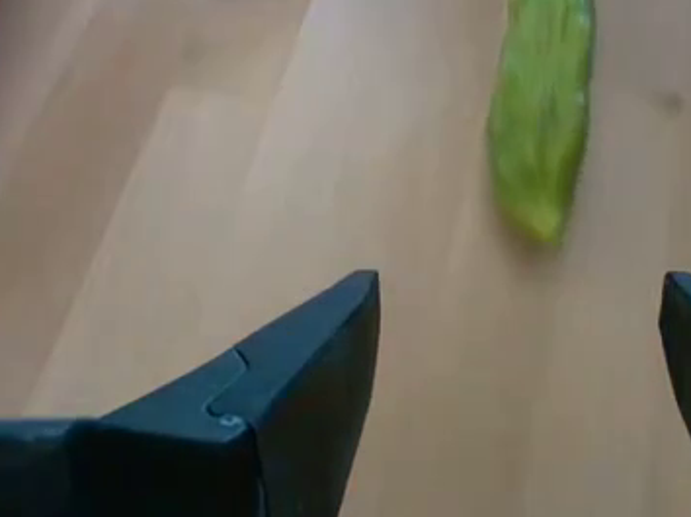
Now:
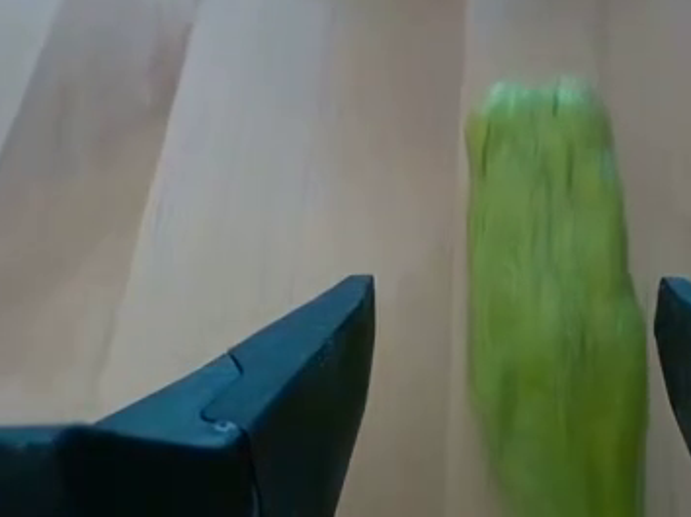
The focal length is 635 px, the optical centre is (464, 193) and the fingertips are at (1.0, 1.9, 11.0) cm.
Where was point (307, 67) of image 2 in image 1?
out of view
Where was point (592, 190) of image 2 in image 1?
[575, 33]
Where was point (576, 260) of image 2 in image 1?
[558, 67]
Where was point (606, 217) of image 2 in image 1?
[580, 48]
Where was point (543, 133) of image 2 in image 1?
out of view
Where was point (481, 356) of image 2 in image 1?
[496, 111]
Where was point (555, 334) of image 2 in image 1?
[538, 101]
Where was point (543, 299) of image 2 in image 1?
[536, 82]
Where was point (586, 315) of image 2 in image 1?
[556, 95]
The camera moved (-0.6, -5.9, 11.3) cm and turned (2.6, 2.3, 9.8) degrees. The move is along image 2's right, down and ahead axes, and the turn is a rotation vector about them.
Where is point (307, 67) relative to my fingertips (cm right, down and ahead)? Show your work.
Same point in image 1: out of view, so can't triangulate
Depth ~ 20.8 cm
Right of the camera = (x - centre x) * depth / focal length = (307 - 464) * 20.8 / 635 = -5.1 cm
Down from the camera = (y - centre y) * depth / focal length = (67 - 193) * 20.8 / 635 = -4.1 cm
Offset = (right, down, depth) - fingertips = (-5.1, -4.1, 20.8) - (1.0, 1.9, 11.0) = (-6.1, -6.0, 9.8) cm
Would closing now pinch that exact spot? no
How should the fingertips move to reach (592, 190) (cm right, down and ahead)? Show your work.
Same point in image 1: (575, 33)
Lens distortion: small
Corrected for the turn = (575, 33) rotated by (-2.6, -2.3, -9.8) degrees = (522, 50)
Disparity in y = 50 - 190 = -140 px
Pixels from centre = 50 - 193 = -143 px
Depth = (focal length * move down - pixels from centre * move ahead) / disparity = (635 * (-5.9) - (-143) * 11.3) / (-140) = (-3746.5 - (-1615.9)) / (-140) = -2130.6 / (-140) = 15.2 cm
Right of the camera = (x - centre x) * depth / focal length = (592 - 464) * 15.2 / 635 = 3.1 cm
Down from the camera = (y - centre y) * depth / focal length = (190 - 193) * 15.2 / 635 = -0.1 cm
Offset = (right, down, depth) - fingertips = (3.1, -0.1, 15.2) - (1.0, 1.9, 11.0) = (2.1, -2.0, 4.2) cm
Would closing now pinch that exact spot? no
